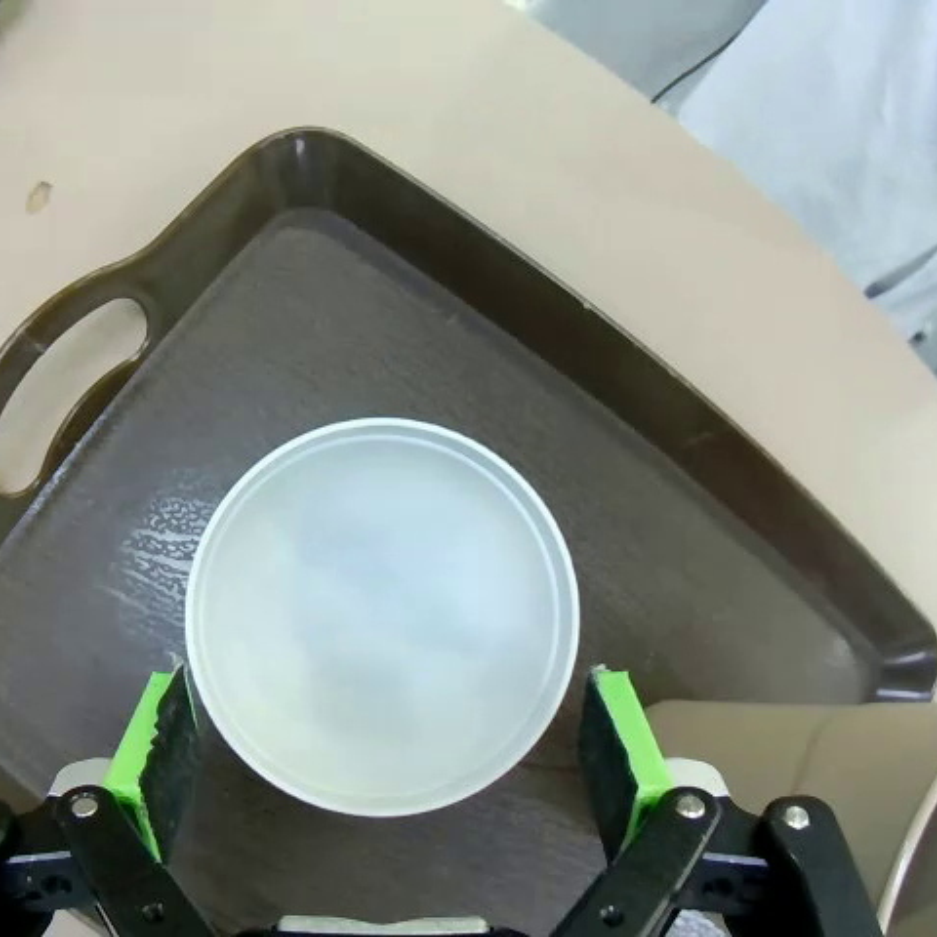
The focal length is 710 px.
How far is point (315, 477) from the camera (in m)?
0.210
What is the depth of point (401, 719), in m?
0.213
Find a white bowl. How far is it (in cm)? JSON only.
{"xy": [383, 584], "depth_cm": 22.6}
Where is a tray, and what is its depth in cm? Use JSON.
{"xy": [319, 291], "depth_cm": 26.4}
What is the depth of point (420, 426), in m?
0.205
